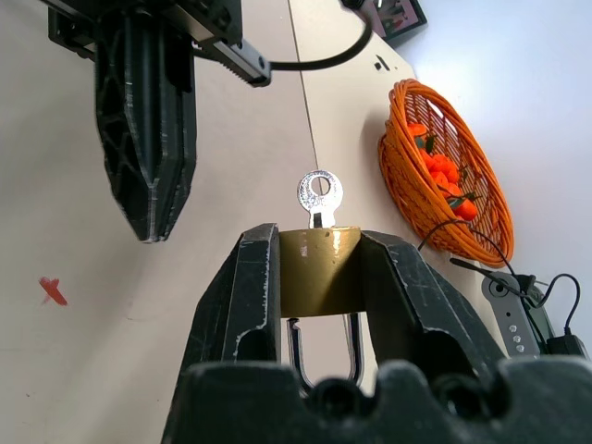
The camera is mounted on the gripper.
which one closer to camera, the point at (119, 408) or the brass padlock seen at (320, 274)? The brass padlock seen at (320, 274) is the nearer one.
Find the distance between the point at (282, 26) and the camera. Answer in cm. Depth: 44.1 cm.
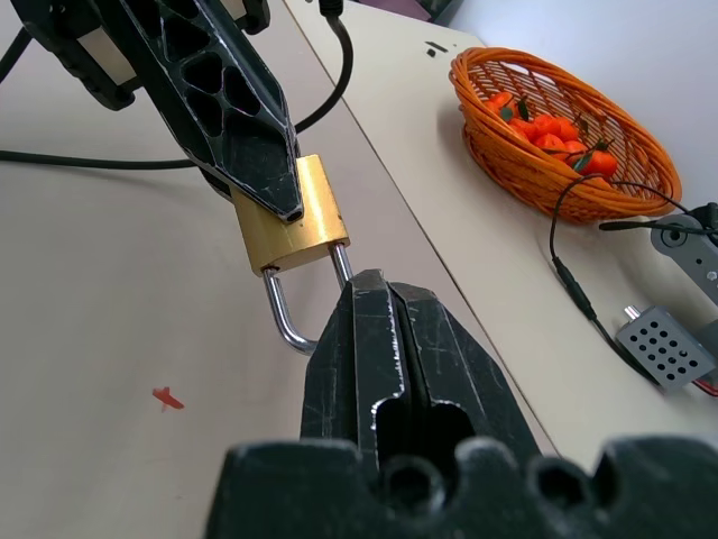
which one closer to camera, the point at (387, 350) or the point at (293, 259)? The point at (387, 350) is the nearer one.
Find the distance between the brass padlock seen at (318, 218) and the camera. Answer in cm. Depth: 11.2 cm.
